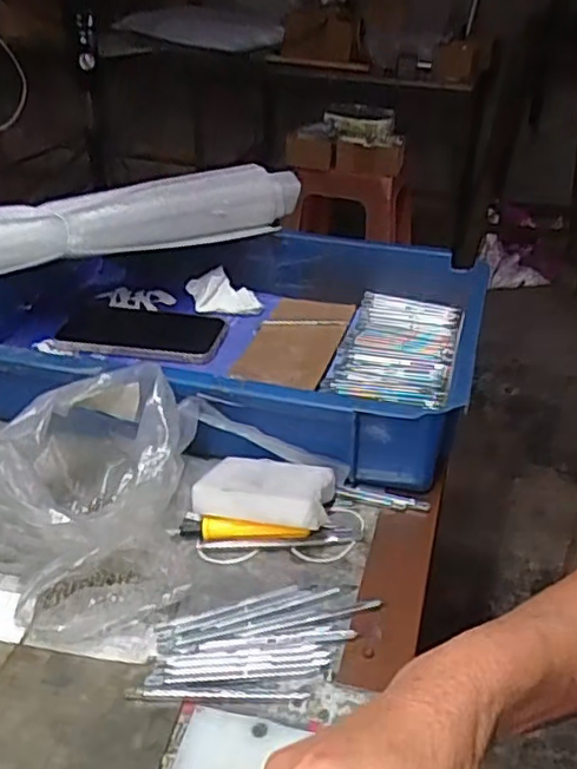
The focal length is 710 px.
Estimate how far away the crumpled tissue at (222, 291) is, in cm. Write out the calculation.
Edges: (185, 289), (255, 294)
True size ≈ 7.2 cm
Size in the image = √((255 − 185)² + (294 − 289)²) = 70 px
Distance = focal length × true size / size in the image = 710 × 7.2 / 70 = 73.0 cm
